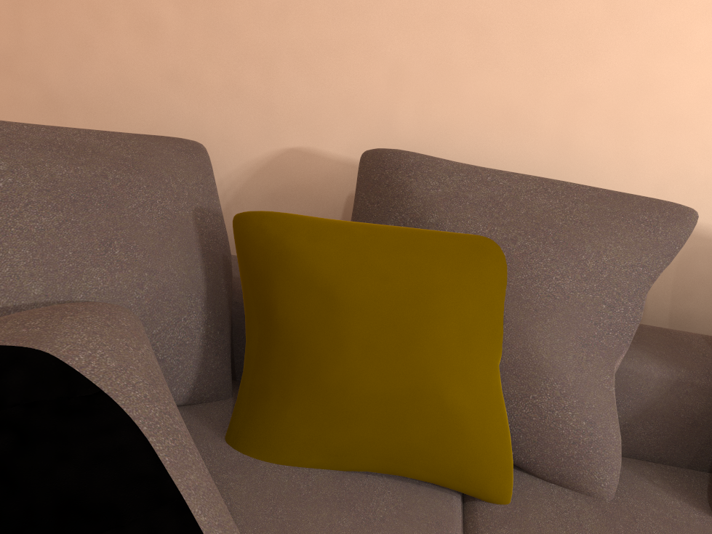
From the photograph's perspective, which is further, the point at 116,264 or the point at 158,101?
the point at 158,101

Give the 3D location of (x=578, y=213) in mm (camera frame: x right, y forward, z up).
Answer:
(473, 1367, 113)

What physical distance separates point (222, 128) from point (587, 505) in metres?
1.31

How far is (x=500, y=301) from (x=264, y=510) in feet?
1.93

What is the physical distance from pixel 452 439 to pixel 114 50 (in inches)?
54.5

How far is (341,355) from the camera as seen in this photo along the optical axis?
3.81 feet

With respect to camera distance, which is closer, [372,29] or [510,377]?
[510,377]

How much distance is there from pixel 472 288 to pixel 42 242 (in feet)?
2.55

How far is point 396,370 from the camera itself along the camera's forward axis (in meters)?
1.15

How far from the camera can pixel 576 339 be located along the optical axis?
1.27 meters

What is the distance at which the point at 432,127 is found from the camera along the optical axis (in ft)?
5.67

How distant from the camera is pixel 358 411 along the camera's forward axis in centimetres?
116

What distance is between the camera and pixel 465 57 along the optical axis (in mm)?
1660

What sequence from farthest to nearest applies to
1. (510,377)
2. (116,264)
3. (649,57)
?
(649,57) → (510,377) → (116,264)

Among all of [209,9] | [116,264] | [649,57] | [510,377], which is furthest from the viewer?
[209,9]

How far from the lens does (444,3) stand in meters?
1.63

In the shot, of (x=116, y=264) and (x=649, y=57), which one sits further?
(x=649, y=57)

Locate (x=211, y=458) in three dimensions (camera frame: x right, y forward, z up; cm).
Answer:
(-26, 118, -35)

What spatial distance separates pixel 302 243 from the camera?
48.2 inches

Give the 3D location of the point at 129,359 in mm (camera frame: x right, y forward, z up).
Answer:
(-340, 970, -139)

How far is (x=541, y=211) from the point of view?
53.8 inches

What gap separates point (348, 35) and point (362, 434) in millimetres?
1045

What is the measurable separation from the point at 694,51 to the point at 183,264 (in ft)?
4.32
